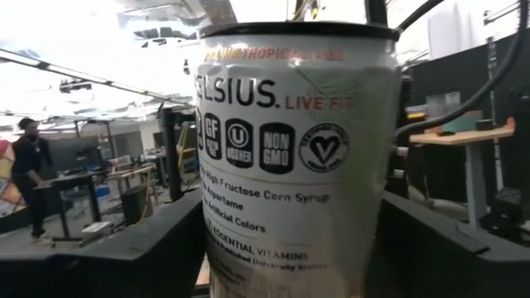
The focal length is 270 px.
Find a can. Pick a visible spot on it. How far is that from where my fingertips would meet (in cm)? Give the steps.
Where the fingertips would meet: at (292, 198), depth ~ 11.0 cm
Can: at (294, 166), depth ~ 6.5 cm
Forward = object depth - fingertip depth = 6.5 - 11.0 = -4.5 cm
Right of the fingertips ~ -0.4 cm
Down from the fingertips ~ -1.5 cm
Distance = sqrt(forward**2 + right**2 + down**2) = sqrt((-4.5)**2 + (-0.4)**2 + (-1.5)**2) = 4.8 cm
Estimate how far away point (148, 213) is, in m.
4.281
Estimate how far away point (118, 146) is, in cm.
491.6
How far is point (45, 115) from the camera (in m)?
4.402
